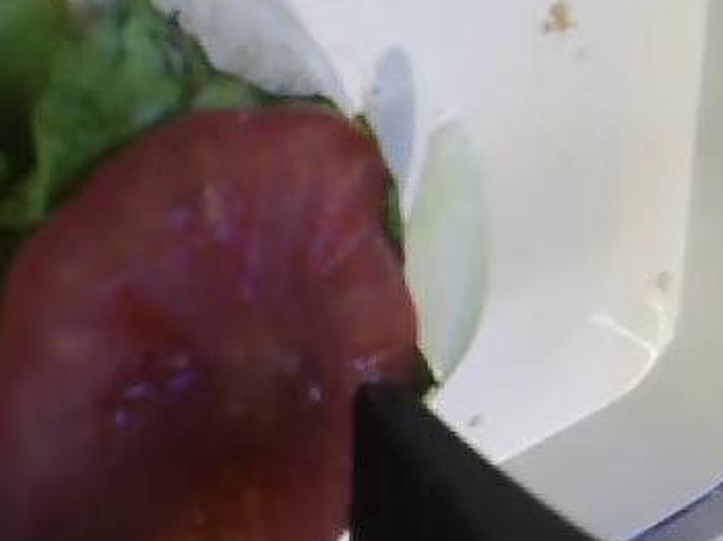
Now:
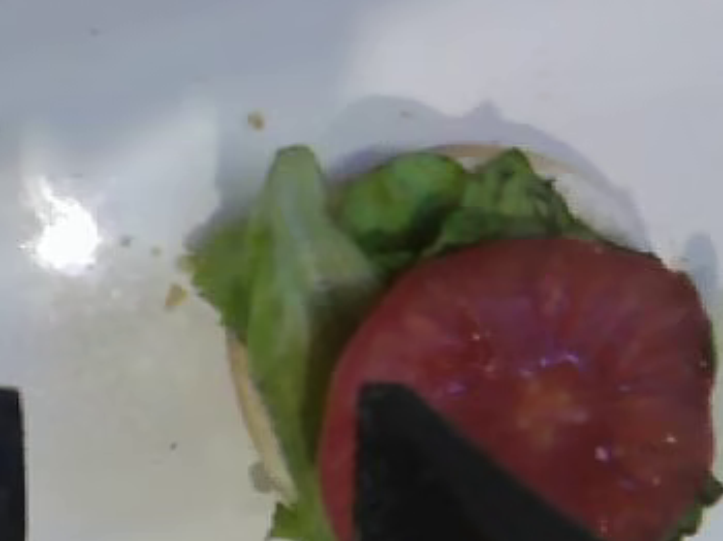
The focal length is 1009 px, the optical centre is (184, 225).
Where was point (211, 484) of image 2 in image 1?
out of view
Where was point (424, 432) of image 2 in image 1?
on the gripper
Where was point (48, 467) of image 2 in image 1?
out of view
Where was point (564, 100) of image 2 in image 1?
out of view
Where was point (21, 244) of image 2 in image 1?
out of view
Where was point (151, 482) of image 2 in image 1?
out of view
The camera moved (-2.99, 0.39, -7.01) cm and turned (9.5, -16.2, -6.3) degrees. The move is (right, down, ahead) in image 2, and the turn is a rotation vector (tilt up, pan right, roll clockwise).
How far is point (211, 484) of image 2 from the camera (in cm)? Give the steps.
In image 1: out of view, so can't triangulate
Depth ≈ 21.6 cm
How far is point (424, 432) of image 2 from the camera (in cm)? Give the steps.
In image 1: it moves with the camera, so can't triangulate
Depth ≈ 10.2 cm
